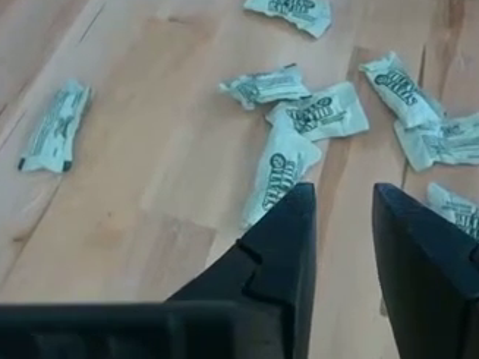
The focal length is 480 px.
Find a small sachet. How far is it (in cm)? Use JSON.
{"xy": [327, 116], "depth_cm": 27.1}
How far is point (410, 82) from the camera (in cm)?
27.8
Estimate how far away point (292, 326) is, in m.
0.068
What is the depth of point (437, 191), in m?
0.250
